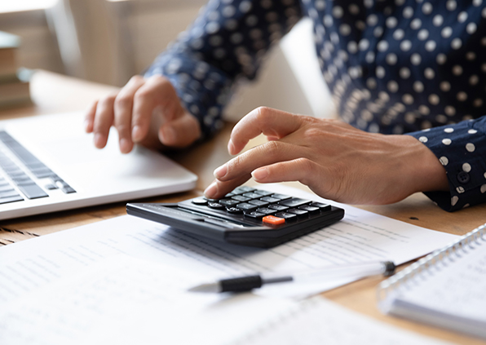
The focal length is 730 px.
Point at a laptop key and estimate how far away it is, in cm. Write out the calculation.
Location: (33, 191)
Edge pixels: (19, 187), (48, 196)
Size in pixels = √((48 - 19)² + (196 - 187)²) = 30 px
True size ≈ 2.4 cm
Depth = focal length × true size / size in pixels = 730 × 2.4 / 30 = 58.4 cm
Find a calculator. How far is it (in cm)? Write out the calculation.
Location: (244, 217)
Edge pixels: (126, 212), (342, 217)
Size in pixels = √((342 - 126)² + (217 - 212)²) = 216 px
True size ≈ 14.7 cm
Depth = focal length × true size / size in pixels = 730 × 14.7 / 216 = 49.7 cm
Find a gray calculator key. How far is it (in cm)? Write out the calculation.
Location: (294, 202)
Edge pixels: (279, 203), (311, 201)
Size in pixels = √((311 - 279)² + (203 - 201)²) = 32 px
True size ≈ 2.3 cm
Depth = focal length × true size / size in pixels = 730 × 2.3 / 32 = 52.5 cm
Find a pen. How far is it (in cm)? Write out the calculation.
Location: (297, 277)
Edge pixels: (189, 289), (395, 266)
Size in pixels = √((395 - 189)² + (289 - 266)²) = 207 px
True size ≈ 12.3 cm
Depth = focal length × true size / size in pixels = 730 × 12.3 / 207 = 43.4 cm
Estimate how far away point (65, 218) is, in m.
0.56
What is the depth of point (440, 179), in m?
0.55
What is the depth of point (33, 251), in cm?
49.0
